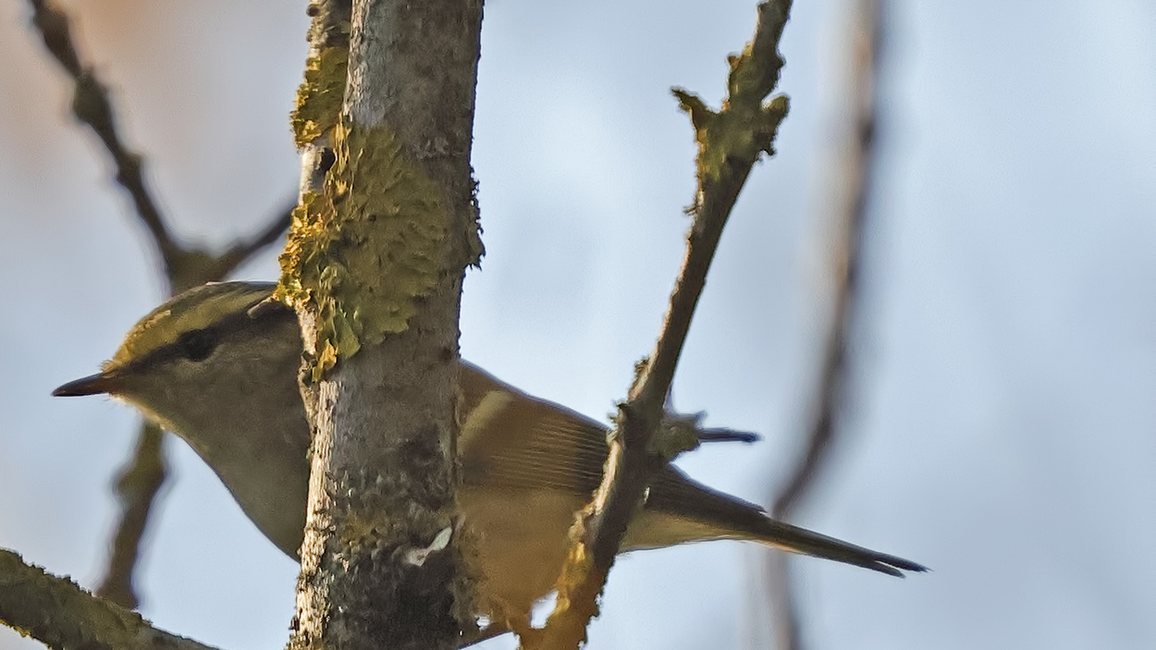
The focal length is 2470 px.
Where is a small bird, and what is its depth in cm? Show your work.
Location: (501, 452)
Edges: (61, 387), (920, 566)
Span in the image = √((920 - 61)² + (566 - 387)²) = 877 px
Real span ≈ 9.7 cm
Distance = focal length · real span / span in the image = 2470 · 9.7 / 877 = 27.3 cm
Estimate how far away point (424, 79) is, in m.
0.184
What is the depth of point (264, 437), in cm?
26.7
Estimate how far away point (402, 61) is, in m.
0.184
